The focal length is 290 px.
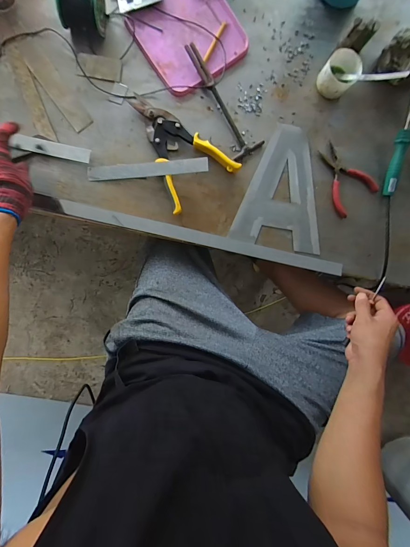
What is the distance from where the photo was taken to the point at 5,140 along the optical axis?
0.451 m

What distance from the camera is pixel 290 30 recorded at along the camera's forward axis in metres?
0.574

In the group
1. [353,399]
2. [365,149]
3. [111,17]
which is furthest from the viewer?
[365,149]

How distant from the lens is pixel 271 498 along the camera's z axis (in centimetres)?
29.8

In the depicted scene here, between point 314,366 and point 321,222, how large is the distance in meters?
0.294

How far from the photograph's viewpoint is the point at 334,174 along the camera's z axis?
58.8 centimetres

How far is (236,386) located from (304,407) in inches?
6.00

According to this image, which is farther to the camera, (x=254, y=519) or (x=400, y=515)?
(x=400, y=515)

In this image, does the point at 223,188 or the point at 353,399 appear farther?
the point at 223,188

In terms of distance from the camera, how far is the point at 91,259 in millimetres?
1276

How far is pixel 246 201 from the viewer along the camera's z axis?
57.8 centimetres

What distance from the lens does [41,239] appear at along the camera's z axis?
1.245 metres

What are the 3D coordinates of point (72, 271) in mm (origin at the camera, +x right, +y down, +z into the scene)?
(-587, -7, 1272)

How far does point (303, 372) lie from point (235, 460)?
0.288 metres

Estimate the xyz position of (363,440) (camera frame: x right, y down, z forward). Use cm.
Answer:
(22.8, 23.9, 41.3)

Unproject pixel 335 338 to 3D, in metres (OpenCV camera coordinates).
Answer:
(0.274, 0.136, 0.603)

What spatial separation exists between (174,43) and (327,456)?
76.7cm

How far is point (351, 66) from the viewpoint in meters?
0.539

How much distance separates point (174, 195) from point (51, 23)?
392 millimetres

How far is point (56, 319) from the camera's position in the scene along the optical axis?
4.144 feet

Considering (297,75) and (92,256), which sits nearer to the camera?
(297,75)

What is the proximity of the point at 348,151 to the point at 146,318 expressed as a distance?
53.0 centimetres

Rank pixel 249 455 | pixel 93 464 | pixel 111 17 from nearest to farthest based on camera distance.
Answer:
1. pixel 93 464
2. pixel 249 455
3. pixel 111 17
